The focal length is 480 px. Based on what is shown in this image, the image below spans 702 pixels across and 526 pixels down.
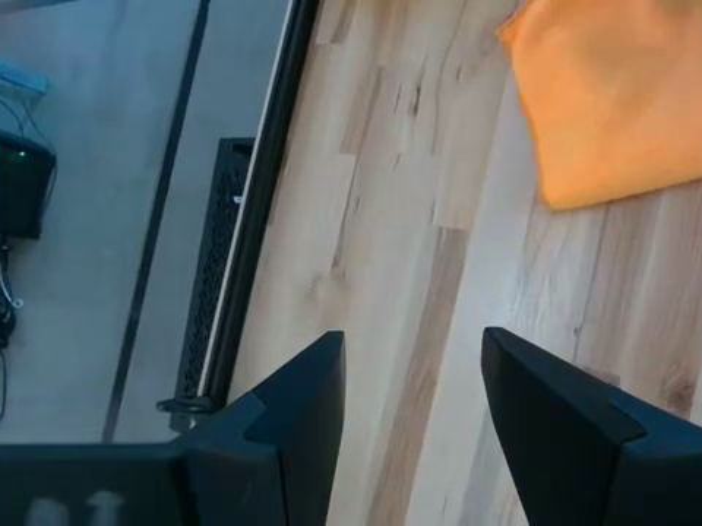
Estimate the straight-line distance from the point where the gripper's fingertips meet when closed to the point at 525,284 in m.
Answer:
0.286

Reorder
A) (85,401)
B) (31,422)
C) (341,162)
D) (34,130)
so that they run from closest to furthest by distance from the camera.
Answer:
(341,162) < (85,401) < (31,422) < (34,130)

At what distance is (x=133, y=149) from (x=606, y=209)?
2.187 metres

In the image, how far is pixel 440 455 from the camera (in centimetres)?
38.6

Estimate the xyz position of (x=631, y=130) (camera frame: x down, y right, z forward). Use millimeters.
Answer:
(-97, 205, 337)

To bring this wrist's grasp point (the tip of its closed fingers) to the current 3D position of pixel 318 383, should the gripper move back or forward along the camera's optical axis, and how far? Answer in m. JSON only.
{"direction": "back", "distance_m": 0.031}

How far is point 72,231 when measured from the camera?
2316 mm

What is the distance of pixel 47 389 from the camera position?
2.253 m

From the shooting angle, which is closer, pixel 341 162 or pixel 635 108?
pixel 635 108

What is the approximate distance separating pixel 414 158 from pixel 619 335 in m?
0.225

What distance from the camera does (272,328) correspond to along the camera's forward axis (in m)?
0.495

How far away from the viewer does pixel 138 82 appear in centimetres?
218.5

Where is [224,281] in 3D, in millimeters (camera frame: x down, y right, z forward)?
(20, -136, 517)

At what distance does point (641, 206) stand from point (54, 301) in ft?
8.500

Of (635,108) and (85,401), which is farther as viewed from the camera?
(85,401)

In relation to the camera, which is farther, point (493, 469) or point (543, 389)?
point (493, 469)

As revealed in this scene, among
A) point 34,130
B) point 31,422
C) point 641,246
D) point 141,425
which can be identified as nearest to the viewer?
point 641,246

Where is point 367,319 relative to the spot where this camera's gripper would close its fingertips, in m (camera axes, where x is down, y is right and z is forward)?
(0.032, 0.002, 0.329)

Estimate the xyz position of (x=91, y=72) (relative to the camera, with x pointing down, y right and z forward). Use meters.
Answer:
(-0.957, -1.300, 2.409)

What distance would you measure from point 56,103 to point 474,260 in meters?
2.860

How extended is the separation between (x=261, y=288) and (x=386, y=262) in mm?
152

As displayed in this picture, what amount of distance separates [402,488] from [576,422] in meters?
0.375

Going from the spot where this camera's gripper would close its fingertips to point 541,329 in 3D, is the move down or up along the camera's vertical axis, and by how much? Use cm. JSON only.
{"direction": "down", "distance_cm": 3.1}

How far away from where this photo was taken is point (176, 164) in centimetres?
196.6

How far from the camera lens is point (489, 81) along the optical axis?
15.96 inches

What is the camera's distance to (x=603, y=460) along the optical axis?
0.193 feet

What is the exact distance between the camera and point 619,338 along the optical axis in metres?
0.329
